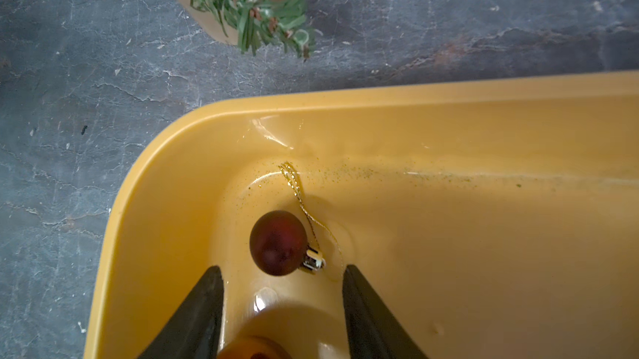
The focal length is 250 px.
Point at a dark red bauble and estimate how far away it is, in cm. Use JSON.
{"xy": [279, 236], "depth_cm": 11.3}
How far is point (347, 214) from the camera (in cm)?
12.9
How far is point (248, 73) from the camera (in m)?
0.163
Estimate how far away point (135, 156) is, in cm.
17.7
